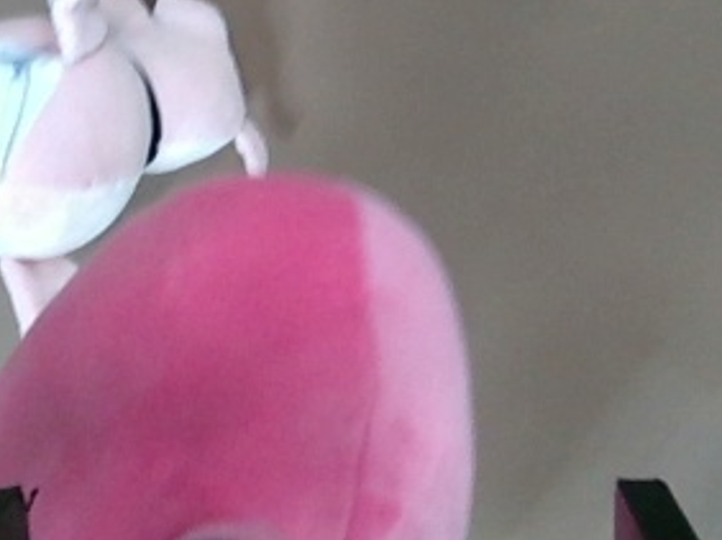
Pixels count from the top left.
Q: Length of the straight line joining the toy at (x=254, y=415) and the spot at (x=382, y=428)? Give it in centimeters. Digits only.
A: 2.5
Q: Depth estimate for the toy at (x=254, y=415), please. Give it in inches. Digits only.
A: 7.6
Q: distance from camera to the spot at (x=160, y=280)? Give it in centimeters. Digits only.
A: 21.3
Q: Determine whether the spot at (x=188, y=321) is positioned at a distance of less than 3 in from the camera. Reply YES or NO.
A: NO.
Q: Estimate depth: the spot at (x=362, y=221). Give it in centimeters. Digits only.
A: 22.8
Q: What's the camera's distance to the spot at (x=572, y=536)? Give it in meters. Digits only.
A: 0.729
